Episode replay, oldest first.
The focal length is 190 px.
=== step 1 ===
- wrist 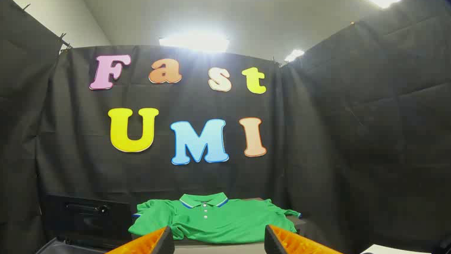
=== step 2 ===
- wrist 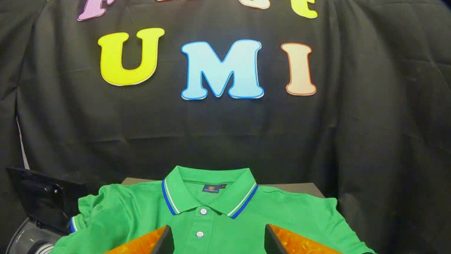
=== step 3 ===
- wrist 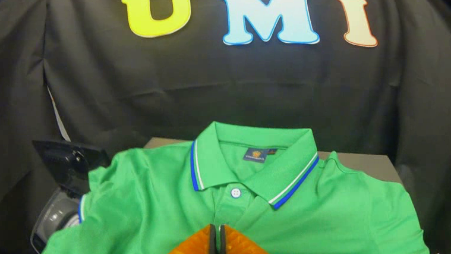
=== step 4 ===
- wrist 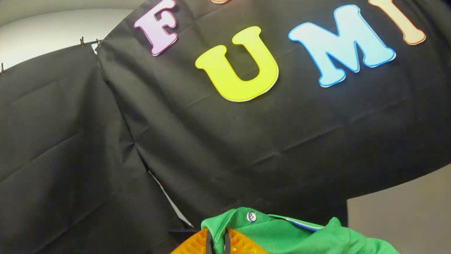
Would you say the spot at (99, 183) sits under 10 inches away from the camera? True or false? False
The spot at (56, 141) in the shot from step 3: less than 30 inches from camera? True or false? True
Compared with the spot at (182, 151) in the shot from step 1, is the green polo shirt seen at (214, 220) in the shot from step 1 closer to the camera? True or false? True
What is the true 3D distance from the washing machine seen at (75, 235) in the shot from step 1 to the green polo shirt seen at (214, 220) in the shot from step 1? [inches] 20.9 inches
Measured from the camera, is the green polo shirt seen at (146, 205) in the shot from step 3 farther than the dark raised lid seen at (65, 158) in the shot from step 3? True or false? False
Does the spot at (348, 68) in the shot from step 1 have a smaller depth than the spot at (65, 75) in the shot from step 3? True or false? False
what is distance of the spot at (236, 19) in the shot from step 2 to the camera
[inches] 30.9 inches
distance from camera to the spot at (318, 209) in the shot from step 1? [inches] 35.3 inches
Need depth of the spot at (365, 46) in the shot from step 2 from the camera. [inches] 24.9 inches
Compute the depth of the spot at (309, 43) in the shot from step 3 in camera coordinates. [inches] 24.0 inches
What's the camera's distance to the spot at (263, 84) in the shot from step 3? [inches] 28.8 inches
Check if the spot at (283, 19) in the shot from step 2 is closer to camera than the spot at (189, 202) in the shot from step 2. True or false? False
